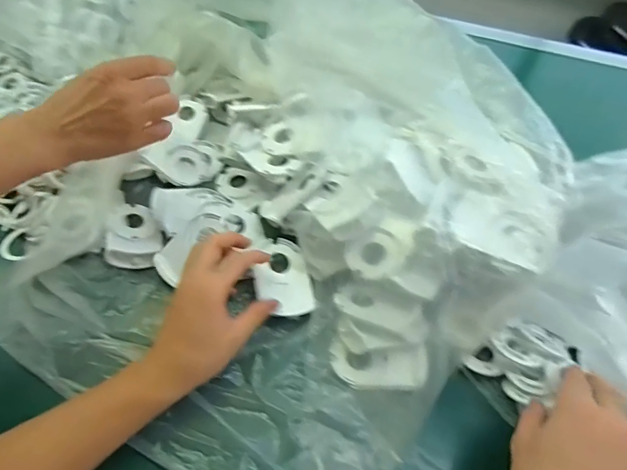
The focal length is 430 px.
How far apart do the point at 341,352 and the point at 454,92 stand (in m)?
0.305

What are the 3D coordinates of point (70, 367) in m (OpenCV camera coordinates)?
(-0.219, 0.119, 0.362)

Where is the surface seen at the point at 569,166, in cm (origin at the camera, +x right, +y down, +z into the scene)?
(25.9, -7.0, 47.6)

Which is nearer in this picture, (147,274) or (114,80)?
(114,80)

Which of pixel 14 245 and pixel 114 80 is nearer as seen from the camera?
pixel 114 80

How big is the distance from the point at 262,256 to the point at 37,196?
0.930ft

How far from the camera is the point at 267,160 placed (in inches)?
19.08

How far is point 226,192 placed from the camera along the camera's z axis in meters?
0.515

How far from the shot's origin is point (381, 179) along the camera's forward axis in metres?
0.425

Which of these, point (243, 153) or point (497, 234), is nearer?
point (497, 234)

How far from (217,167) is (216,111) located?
0.097 m

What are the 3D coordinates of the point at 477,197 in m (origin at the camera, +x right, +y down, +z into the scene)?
(0.151, -0.035, 0.428)

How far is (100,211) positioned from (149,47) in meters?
0.270

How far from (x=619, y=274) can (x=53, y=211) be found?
0.540 m

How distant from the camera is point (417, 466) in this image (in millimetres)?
372

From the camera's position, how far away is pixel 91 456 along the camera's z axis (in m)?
0.300

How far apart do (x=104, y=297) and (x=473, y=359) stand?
1.195 ft

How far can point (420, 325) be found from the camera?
1.373 feet

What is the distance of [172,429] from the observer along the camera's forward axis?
0.355 metres

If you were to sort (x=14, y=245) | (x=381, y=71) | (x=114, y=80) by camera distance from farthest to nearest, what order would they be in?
1. (x=381, y=71)
2. (x=14, y=245)
3. (x=114, y=80)

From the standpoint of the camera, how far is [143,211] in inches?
19.06

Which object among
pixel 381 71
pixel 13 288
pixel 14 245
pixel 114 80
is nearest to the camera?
pixel 114 80

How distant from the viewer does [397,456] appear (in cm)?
36.4
